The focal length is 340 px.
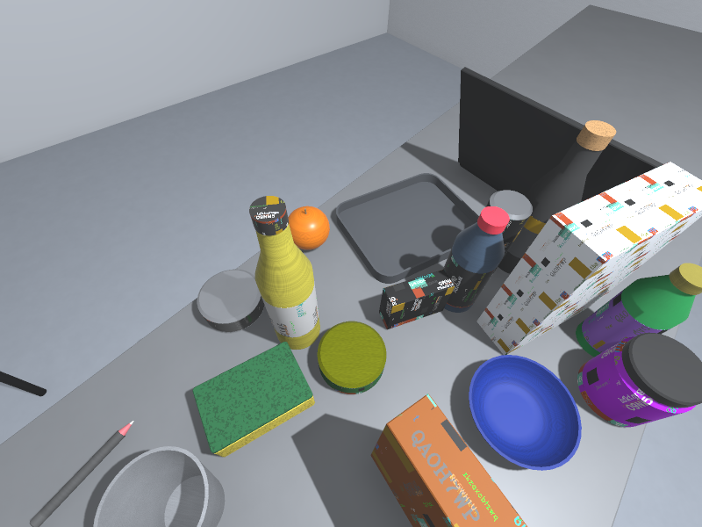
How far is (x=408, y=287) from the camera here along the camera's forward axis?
428 mm

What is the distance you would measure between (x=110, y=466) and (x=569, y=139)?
2.162 feet

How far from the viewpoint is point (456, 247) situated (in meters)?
0.404

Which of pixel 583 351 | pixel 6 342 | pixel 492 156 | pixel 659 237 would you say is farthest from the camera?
pixel 6 342

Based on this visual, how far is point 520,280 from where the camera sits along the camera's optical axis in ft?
1.207

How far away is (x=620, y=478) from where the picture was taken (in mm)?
368

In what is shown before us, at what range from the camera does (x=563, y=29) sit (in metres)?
1.092

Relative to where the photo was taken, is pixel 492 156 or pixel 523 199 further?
pixel 492 156

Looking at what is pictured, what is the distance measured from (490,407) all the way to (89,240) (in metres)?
2.032

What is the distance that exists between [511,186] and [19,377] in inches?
72.26

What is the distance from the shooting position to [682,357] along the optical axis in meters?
0.348

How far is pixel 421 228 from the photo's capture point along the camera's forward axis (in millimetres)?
573

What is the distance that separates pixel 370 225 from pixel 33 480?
1.709 feet

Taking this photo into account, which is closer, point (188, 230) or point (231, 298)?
point (231, 298)

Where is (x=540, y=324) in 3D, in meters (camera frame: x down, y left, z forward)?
(0.067, -0.208, 0.372)

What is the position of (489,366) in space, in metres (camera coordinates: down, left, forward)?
(0.126, -0.168, 0.411)

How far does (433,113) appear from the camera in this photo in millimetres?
2478
